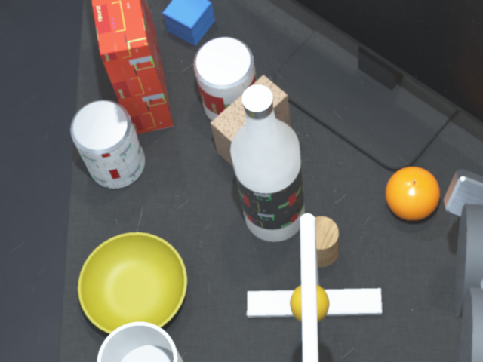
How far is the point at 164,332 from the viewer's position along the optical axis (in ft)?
3.947

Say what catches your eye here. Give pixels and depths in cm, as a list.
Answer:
- box [133,61]: 125.0 cm

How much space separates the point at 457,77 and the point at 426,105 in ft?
0.512

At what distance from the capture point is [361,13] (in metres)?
1.266

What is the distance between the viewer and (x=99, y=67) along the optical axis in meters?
1.458

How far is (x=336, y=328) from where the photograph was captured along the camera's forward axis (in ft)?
4.197

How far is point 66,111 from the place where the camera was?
2.376 metres

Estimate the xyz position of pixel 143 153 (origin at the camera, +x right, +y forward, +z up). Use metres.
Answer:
(-0.126, 1.376, 0.035)

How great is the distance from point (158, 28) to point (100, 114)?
8.83 inches

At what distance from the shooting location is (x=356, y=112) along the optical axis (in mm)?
1384

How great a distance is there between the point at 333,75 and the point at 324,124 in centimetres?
7.2

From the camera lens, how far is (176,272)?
130.8cm

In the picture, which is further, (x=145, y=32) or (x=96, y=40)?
(x=96, y=40)

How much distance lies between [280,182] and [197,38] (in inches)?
13.80

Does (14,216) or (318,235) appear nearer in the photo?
(318,235)

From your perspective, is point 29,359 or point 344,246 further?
point 29,359

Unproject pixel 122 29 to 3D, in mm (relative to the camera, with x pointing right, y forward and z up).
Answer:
(-137, 1235, 175)

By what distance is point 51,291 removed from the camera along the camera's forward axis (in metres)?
2.204
